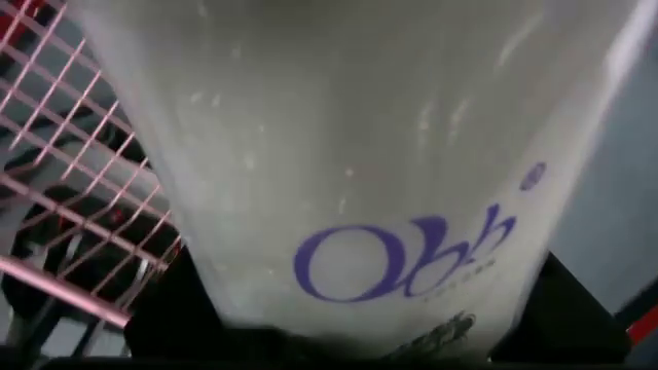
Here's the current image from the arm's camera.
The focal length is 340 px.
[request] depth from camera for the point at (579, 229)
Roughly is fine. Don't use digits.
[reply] one hundred eight centimetres
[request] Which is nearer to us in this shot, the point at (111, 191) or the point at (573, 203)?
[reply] the point at (111, 191)
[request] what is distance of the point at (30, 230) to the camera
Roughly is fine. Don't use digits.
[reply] seventy centimetres
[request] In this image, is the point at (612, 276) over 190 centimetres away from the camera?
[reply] nope
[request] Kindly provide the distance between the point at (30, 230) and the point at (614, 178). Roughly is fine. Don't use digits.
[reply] one hundred fifty-five centimetres
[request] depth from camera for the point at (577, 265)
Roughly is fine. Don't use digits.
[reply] one hundred twelve centimetres
